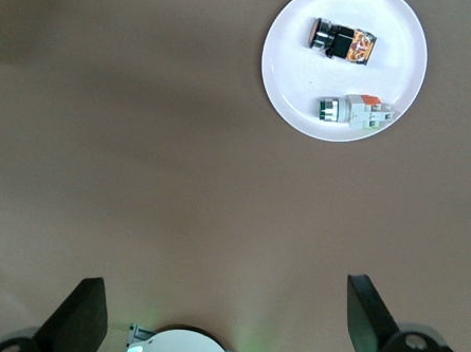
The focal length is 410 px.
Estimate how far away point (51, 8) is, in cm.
47.8
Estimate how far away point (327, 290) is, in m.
0.585
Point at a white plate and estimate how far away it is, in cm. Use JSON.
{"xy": [299, 74], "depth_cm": 48.3}
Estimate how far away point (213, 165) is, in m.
0.532
